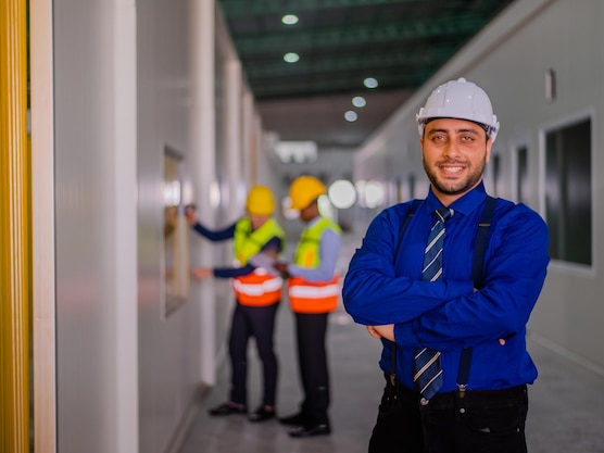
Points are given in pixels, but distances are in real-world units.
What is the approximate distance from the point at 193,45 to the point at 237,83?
12.7ft

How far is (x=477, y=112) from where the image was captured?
6.72 ft

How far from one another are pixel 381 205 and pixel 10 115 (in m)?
21.8

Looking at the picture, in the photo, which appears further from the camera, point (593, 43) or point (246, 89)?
point (246, 89)

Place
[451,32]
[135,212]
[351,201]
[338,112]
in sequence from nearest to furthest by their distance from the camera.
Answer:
[135,212] → [451,32] → [338,112] → [351,201]

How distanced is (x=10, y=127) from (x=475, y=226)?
1.39 metres

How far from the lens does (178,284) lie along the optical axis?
498cm

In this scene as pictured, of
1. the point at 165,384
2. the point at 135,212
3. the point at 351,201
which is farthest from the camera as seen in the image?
the point at 351,201

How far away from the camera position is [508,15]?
28.3 ft

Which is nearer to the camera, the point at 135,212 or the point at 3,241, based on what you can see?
the point at 3,241

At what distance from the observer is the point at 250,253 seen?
5.14 meters

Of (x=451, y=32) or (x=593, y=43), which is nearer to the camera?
(x=593, y=43)

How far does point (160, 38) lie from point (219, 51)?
3.74m

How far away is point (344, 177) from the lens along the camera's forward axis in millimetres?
37515

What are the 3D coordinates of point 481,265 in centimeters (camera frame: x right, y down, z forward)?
(46, 10, 200)

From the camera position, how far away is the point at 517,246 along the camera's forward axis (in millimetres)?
1948

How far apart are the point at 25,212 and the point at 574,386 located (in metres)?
4.80

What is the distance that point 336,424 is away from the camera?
4912 mm

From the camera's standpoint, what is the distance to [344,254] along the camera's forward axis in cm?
2399

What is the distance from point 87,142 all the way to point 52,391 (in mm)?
923

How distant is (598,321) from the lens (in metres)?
6.45

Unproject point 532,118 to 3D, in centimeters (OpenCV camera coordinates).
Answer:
(246, -115, 827)

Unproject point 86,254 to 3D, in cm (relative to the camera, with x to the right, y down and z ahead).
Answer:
(-79, 10, 286)
